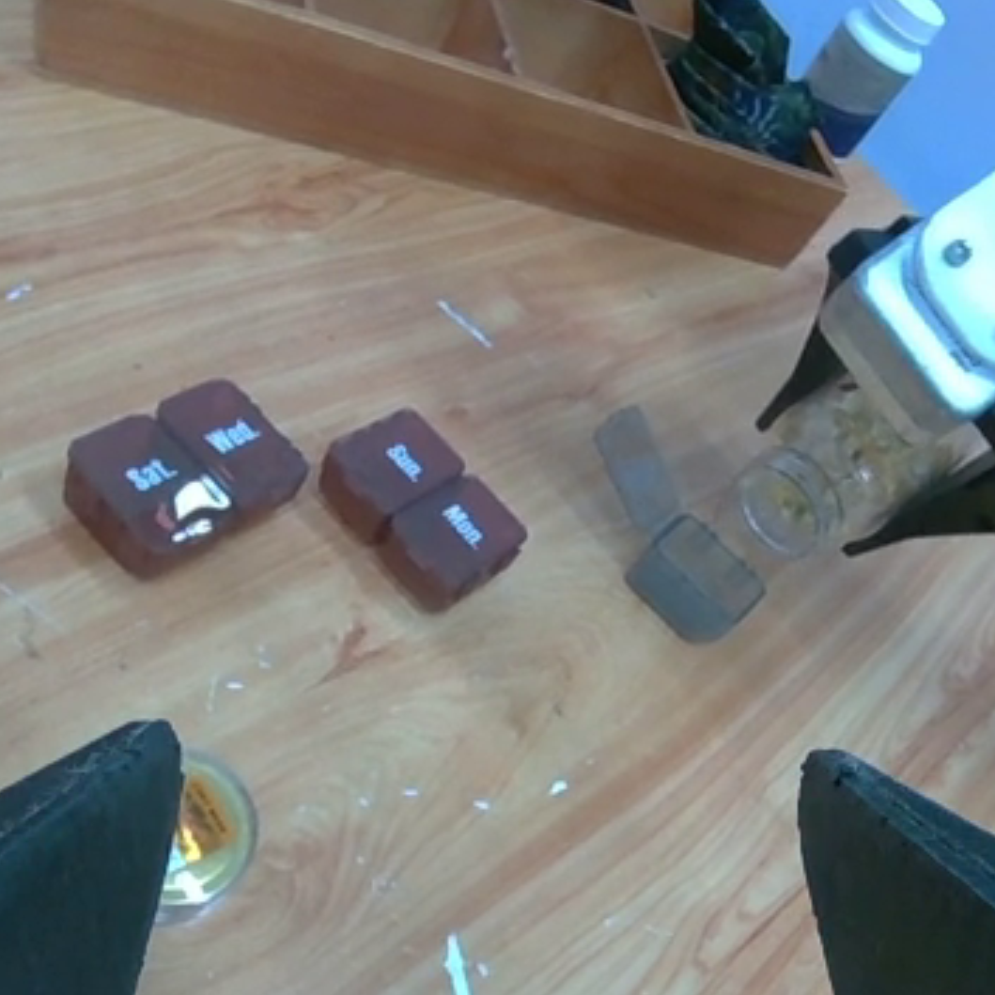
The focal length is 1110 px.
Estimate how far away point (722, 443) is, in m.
0.443
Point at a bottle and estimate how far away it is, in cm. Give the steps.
Position in the image: (863, 66)
Edges: (832, 34), (900, 89)
Span in the image = √((900 − 832)² + (89 − 34)²) = 87 px
Physical span ≈ 4.7 cm
Distance = focal length × physical span / span in the image = 1110 × 4.7 / 87 = 60.0 cm
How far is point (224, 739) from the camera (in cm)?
28.2
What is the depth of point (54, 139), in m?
0.369
